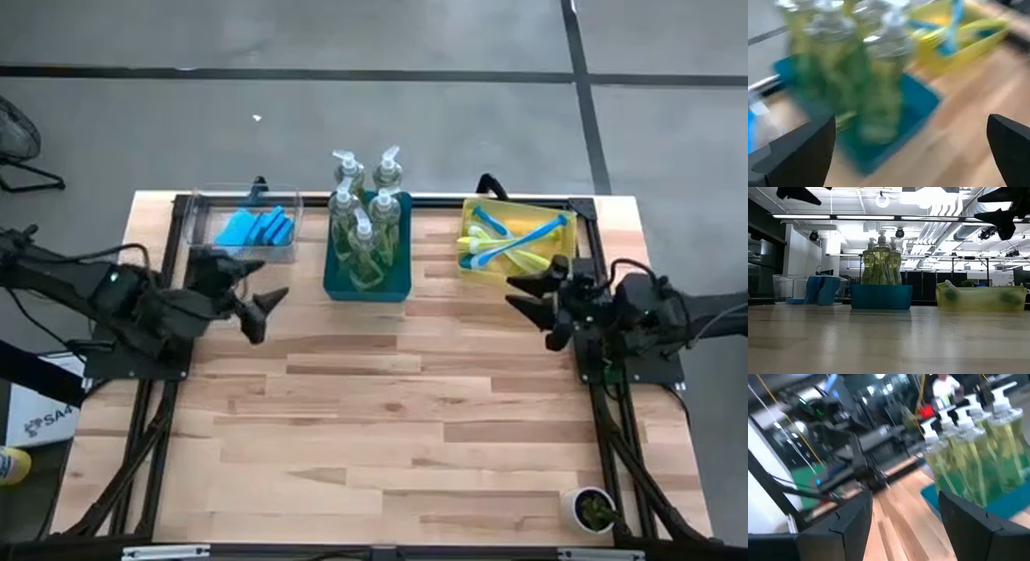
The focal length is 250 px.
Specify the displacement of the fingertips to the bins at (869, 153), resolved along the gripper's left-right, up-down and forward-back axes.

Go 51 millimetres left, 195 millimetres down and 251 millimetres forward.

